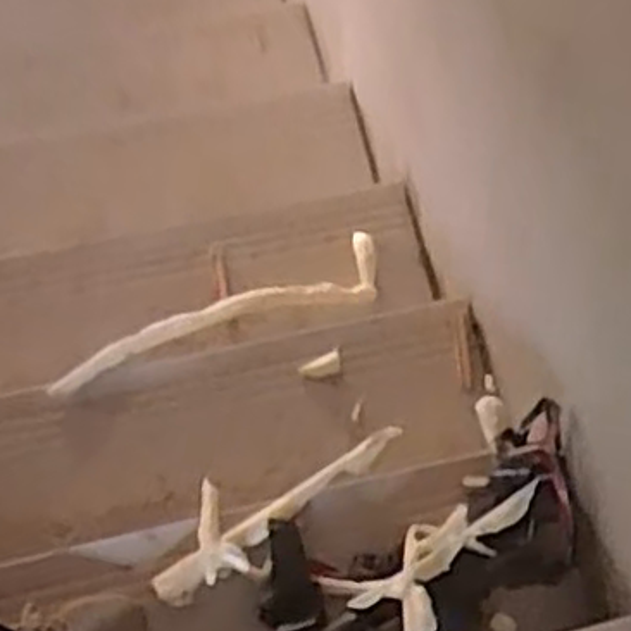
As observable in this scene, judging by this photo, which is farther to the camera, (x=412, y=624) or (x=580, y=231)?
(x=580, y=231)

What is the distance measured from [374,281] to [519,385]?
1.101ft

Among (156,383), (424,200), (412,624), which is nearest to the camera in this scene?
(412,624)

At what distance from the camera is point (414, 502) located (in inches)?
59.95

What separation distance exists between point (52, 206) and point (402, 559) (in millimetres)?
960

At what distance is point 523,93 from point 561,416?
58.3 cm

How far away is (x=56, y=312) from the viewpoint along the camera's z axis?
71.77 inches

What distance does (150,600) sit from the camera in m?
1.42

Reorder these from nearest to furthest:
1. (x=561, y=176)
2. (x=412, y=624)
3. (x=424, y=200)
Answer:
1. (x=412, y=624)
2. (x=561, y=176)
3. (x=424, y=200)

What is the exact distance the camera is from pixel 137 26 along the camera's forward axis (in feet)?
7.47

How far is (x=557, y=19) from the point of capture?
5.452 ft

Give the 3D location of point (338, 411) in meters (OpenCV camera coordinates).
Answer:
(0.035, 0.144, 1.685)

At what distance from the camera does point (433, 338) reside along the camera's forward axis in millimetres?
1726

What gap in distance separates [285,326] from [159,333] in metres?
0.20

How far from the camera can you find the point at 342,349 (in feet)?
5.67

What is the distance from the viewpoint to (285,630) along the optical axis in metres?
1.42

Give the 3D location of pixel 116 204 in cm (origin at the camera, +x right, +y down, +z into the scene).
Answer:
(-34.5, -18.9, 200.3)

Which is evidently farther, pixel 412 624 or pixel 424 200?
pixel 424 200

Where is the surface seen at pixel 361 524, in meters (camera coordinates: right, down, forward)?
(0.062, 0.284, 1.504)

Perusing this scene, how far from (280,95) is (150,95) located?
0.797ft

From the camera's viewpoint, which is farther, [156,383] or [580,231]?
[580,231]

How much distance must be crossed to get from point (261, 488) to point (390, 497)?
8.38 inches

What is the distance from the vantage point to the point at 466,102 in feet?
6.21
